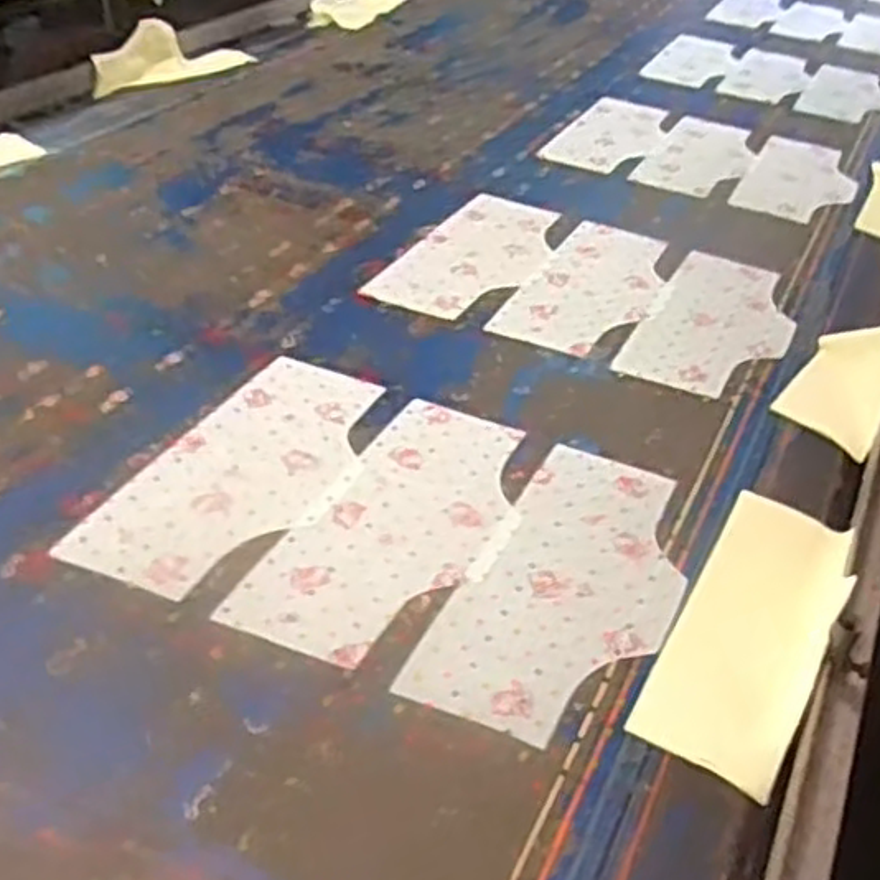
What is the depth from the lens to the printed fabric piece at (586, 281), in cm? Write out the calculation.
Edges: (486, 330), (665, 245)
True size across the view ≈ 24.2 cm
Size in the image = √((665 - 486)² + (330 - 245)²) = 198 px
Focal length ≈ 1000 px
Depth = focal length × true size / size in the image = 1000 × 24.2 / 198 = 122.2 cm
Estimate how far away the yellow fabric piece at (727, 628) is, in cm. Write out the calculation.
Edges: (800, 510), (693, 765)
True size across the view ≈ 22.0 cm
Size in the image = √((800 - 693)² + (765 - 510)²) = 277 px
Depth = focal length × true size / size in the image = 1000 × 22.0 / 277 = 79.4 cm
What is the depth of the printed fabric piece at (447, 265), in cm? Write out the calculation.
Edges: (359, 294), (559, 217)
True size across the view ≈ 26.6 cm
Size in the image = √((559 - 359)² + (294 - 217)²) = 214 px
Depth = focal length × true size / size in the image = 1000 × 26.6 / 214 = 124.3 cm
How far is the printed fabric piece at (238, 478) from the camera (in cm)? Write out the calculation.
Edges: (117, 580), (360, 381)
True size across the view ≈ 28.0 cm
Size in the image = √((360 - 117)² + (580 - 381)²) = 314 px
Depth = focal length × true size / size in the image = 1000 × 28.0 / 314 = 89.2 cm
